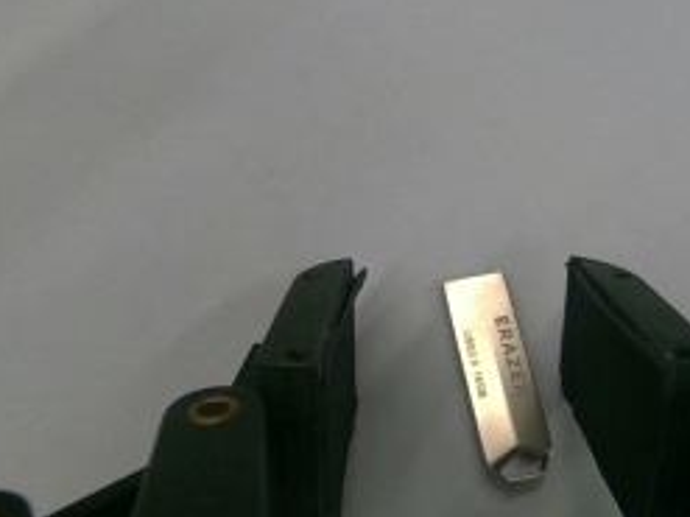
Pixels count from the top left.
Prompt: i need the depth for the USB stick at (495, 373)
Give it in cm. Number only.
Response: 11.1

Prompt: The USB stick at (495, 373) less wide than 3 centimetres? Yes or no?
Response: Yes.

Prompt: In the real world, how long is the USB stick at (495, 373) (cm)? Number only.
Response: 3.8

